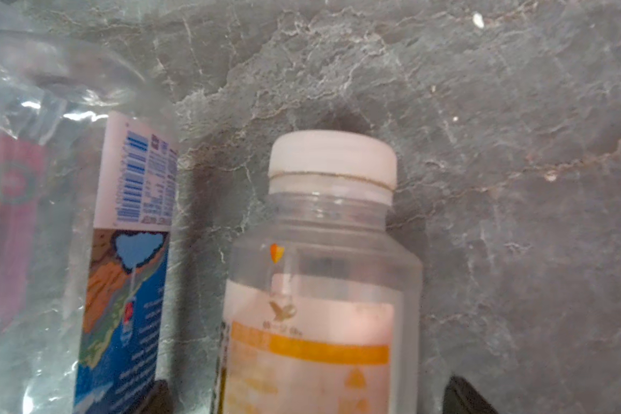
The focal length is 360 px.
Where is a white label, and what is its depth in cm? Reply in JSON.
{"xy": [139, 152], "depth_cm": 10.3}
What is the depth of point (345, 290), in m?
0.086
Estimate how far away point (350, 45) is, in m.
0.151
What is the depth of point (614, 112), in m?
0.139
